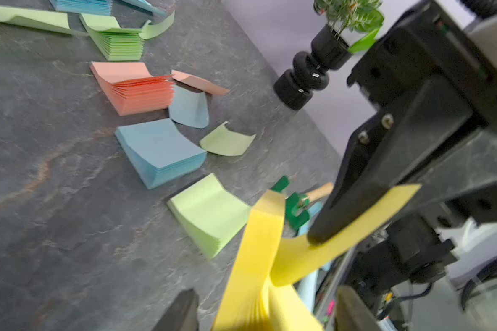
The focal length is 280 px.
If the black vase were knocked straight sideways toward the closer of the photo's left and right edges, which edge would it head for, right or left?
Right.

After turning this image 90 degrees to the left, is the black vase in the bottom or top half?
Top.

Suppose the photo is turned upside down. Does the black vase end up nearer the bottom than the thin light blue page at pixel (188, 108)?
Yes.

